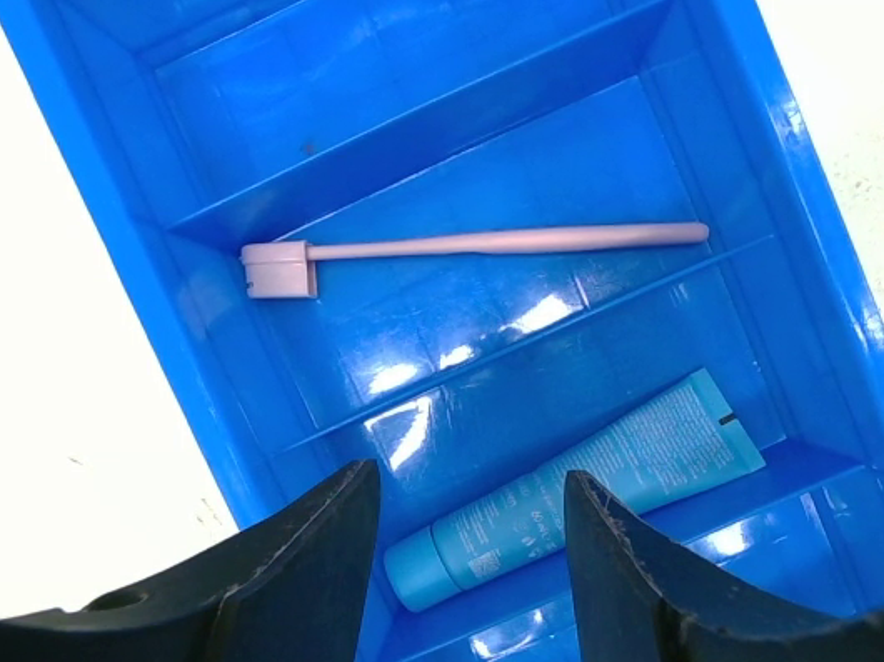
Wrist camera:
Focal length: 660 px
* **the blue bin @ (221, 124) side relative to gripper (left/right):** left
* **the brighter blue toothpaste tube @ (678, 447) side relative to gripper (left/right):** right
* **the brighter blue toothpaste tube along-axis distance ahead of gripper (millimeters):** 68
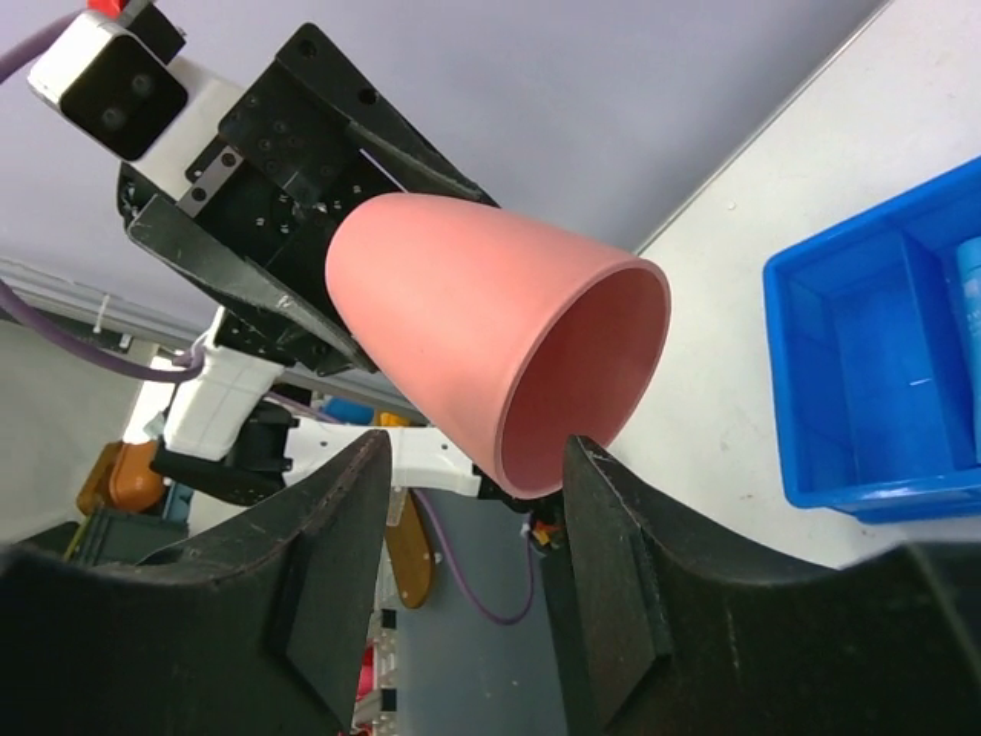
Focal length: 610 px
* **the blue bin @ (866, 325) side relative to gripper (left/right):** right
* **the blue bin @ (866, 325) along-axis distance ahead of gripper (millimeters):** 248
